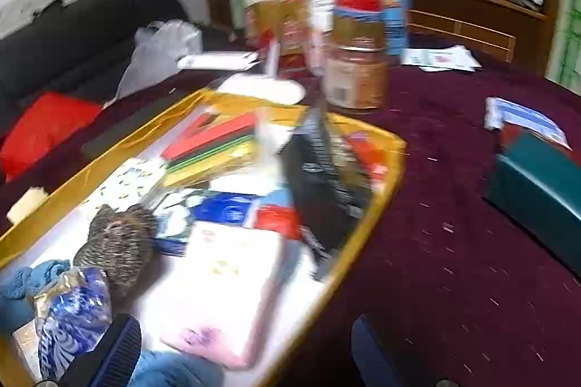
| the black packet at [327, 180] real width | 5.4 cm |
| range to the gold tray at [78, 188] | 28.0 cm |
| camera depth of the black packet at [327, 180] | 21.8 cm |
